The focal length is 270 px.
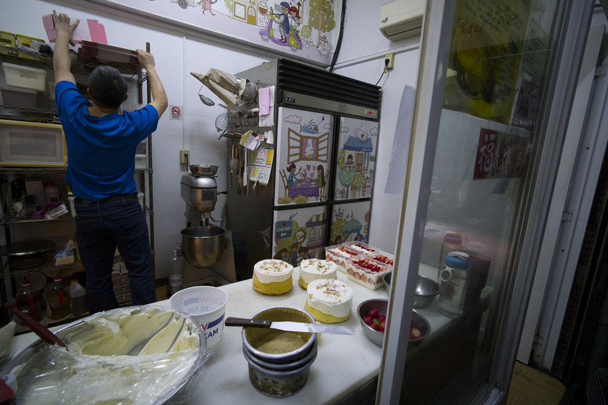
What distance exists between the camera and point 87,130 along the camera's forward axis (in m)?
1.31

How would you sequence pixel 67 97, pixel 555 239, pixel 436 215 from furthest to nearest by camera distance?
1. pixel 555 239
2. pixel 67 97
3. pixel 436 215

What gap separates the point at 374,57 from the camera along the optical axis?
8.71 ft

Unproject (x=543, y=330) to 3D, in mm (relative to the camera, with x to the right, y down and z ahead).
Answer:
(1515, 813, 1759)

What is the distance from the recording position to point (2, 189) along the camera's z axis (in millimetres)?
1706

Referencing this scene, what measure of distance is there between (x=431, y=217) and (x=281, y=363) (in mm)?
463

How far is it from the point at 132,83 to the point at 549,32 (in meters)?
2.45

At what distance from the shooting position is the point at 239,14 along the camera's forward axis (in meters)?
2.39

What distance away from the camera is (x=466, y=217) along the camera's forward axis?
2.57 ft

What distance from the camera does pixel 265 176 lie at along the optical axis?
2029mm

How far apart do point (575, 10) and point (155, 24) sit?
8.25 feet

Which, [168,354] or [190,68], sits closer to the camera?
[168,354]

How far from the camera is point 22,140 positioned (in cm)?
153

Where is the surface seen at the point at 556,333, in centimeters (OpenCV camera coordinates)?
(155, 81, 171)

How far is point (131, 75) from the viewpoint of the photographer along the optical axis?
1979mm

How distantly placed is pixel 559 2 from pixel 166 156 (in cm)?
247

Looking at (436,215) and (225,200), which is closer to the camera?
(436,215)

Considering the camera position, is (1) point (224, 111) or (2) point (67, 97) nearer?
(2) point (67, 97)

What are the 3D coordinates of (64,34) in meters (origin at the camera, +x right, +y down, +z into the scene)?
(-1.33, -0.93, 1.44)

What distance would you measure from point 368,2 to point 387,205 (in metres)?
2.04

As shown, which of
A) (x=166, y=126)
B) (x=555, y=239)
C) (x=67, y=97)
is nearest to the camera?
(x=67, y=97)

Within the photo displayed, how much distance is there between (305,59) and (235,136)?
4.28 ft

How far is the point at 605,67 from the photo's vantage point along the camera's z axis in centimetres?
148
